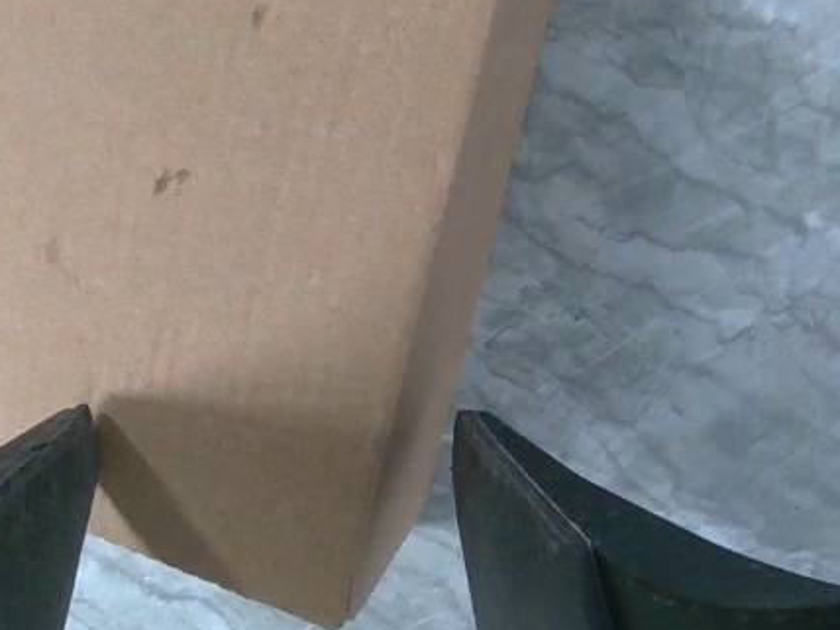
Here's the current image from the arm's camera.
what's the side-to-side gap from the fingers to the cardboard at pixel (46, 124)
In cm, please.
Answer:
left 4.0
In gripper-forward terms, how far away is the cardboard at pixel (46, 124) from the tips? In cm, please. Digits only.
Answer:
3.8
